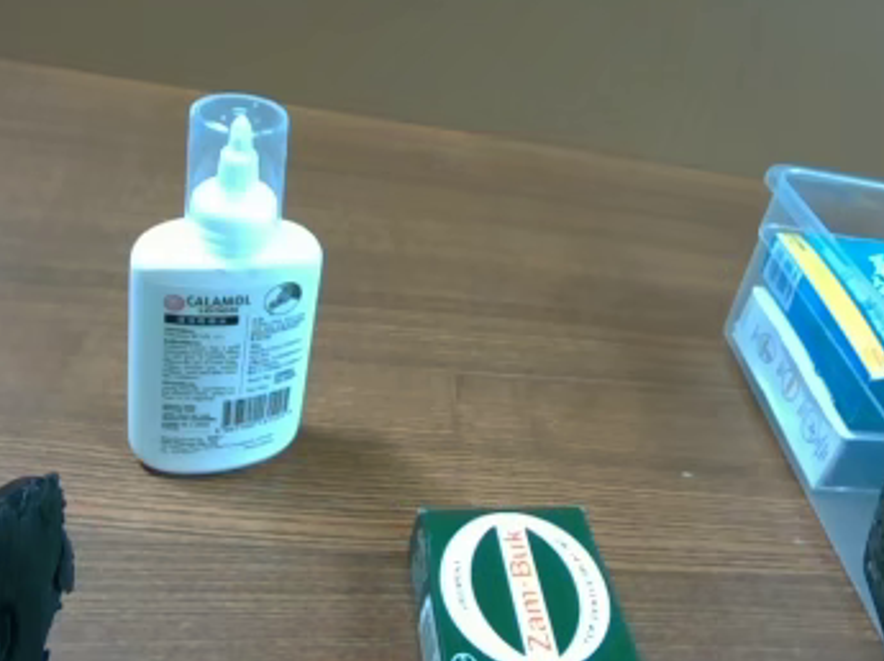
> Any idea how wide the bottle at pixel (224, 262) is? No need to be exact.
~6 cm
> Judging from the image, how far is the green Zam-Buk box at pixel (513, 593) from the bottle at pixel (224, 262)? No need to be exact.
~14 cm
